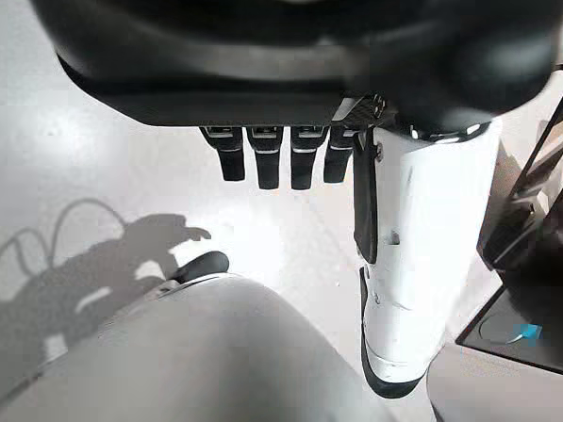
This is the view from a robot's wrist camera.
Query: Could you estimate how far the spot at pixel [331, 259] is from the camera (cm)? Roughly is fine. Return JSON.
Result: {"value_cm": 58}
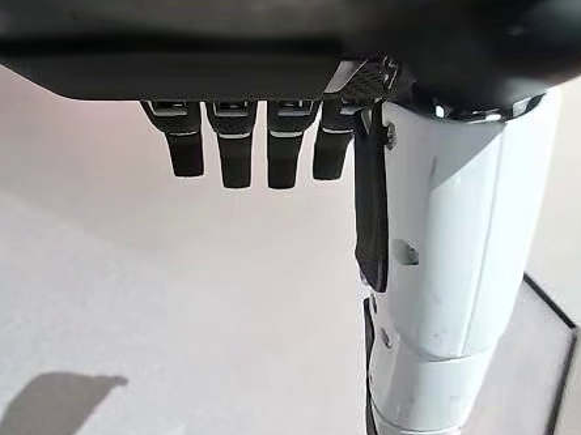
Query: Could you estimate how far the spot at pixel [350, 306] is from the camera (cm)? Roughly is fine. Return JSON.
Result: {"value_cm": 99}
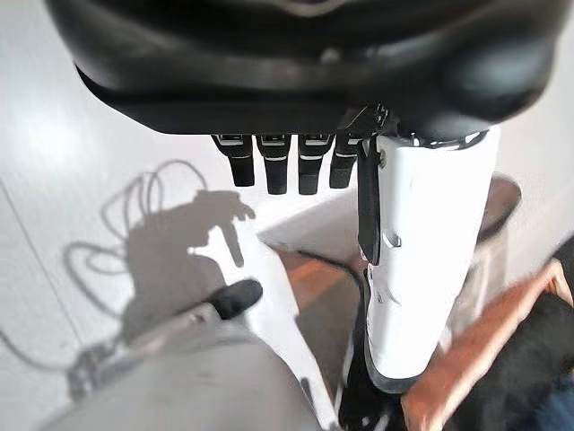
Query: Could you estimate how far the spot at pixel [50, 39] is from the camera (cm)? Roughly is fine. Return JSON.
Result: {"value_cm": 51}
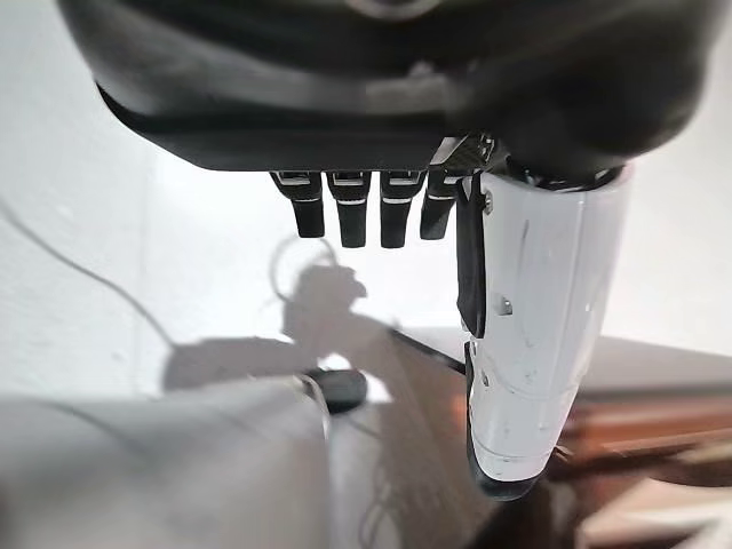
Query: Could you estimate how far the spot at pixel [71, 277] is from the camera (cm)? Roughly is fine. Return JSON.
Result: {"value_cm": 48}
